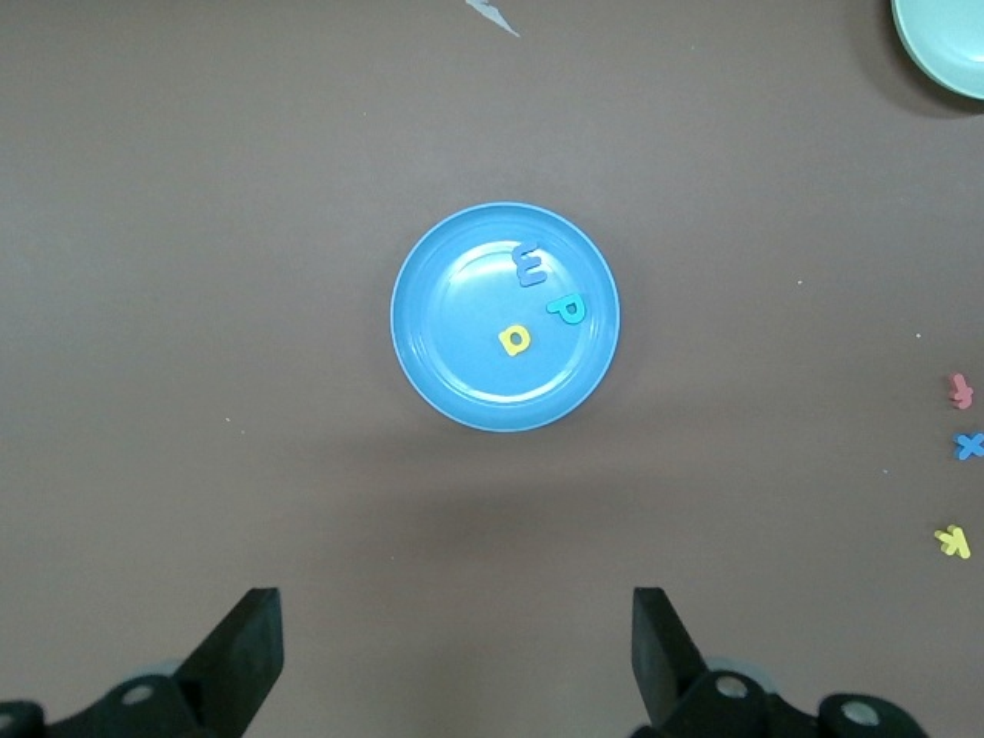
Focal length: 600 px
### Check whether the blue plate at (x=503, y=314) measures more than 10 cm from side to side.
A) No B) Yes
B

